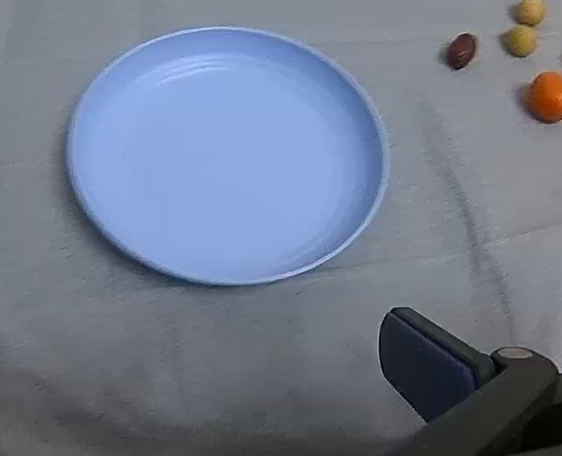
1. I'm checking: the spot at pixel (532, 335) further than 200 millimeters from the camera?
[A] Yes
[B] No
A
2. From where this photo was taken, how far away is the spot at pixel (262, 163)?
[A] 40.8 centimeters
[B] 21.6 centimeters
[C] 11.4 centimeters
A
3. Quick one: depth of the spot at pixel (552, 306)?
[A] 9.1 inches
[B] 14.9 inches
B
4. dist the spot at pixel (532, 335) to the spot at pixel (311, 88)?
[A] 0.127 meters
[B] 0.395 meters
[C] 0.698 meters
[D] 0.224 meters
D
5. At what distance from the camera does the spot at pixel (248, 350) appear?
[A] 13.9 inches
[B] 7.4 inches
A
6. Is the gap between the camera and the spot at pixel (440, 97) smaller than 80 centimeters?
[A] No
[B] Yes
B
